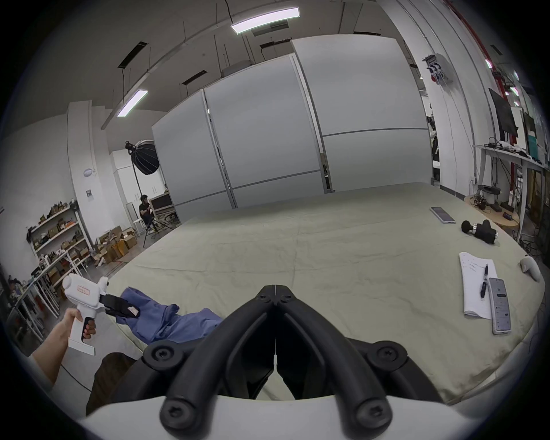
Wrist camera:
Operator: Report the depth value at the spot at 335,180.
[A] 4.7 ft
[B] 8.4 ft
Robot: [A] 4.7 ft
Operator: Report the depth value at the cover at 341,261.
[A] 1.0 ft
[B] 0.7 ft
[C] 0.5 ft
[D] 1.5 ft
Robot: [D] 1.5 ft
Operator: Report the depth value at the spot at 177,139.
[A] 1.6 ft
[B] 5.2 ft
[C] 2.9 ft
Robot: [B] 5.2 ft
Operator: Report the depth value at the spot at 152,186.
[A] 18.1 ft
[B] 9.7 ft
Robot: [A] 18.1 ft
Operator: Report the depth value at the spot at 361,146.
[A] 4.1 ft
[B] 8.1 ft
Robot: [A] 4.1 ft
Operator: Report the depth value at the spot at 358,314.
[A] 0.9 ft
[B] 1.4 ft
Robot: [A] 0.9 ft
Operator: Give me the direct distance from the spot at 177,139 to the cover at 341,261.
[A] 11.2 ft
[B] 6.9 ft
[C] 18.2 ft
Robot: [B] 6.9 ft
